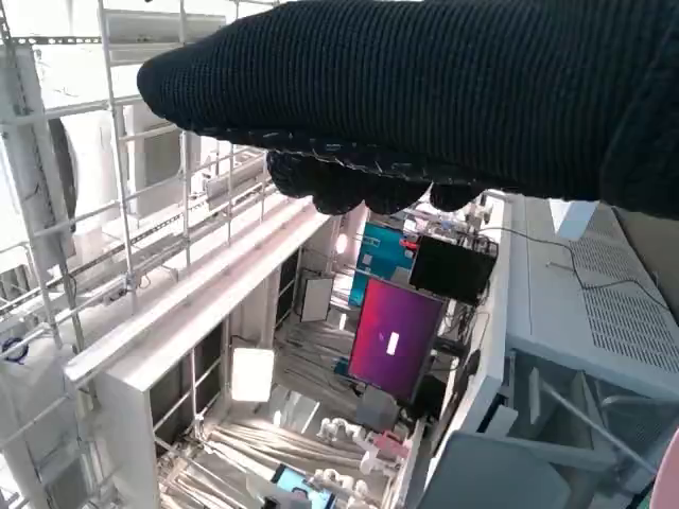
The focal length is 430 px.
[request] At what distance from the camera does point (184, 92) appear (mm)?
[reply] 75
[request] Along the viewing direction, how far away is point (303, 75) (mm)?
[reply] 66
[request] Depth reading at point (404, 118) (mm)?
[reply] 63
[request] How far into the scene is point (411, 118), counting from the camera (mm)?
[reply] 63
[request] Tell me how far into the scene point (389, 18) sits, measured from the camera. I need it in mm.
[reply] 62
[request] Estimate, in the real 3D scene, the distance from point (389, 18) to point (404, 118). I need it in mm.
[reply] 14
[request] Please report the distance between the lens and point (332, 51). I need it in mm.
[reply] 63
